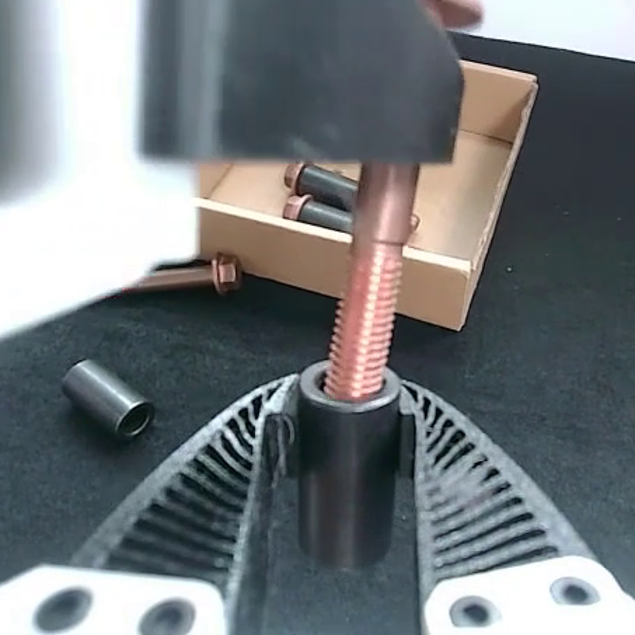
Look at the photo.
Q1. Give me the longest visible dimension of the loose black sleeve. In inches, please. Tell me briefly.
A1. The estimate for the length of the loose black sleeve is 1.5 inches.

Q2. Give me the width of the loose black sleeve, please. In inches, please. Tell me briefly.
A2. A gripper closing on the loose black sleeve needs an opening of about 0.7 inches.

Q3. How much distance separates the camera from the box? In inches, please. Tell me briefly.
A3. The box is at a depth of 13.0 inches.

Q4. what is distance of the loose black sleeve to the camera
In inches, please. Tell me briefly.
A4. The estimated depth of the loose black sleeve from the camera is 9.8 inches.

